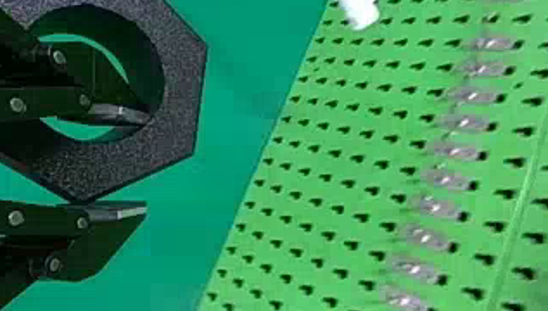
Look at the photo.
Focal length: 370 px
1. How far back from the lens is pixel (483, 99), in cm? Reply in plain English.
From where the picture was taken, pixel (483, 99) is about 58.3 centimetres away.
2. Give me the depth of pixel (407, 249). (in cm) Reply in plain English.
Pixel (407, 249) has a depth from the camera of 56.9 centimetres.
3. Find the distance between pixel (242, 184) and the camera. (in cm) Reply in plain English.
From where the picture was taken, pixel (242, 184) is about 80.1 centimetres away.
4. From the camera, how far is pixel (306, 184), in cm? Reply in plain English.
Pixel (306, 184) is at a depth of 72.5 centimetres.
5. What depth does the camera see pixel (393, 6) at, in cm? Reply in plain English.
The depth of pixel (393, 6) is 76.1 centimetres.
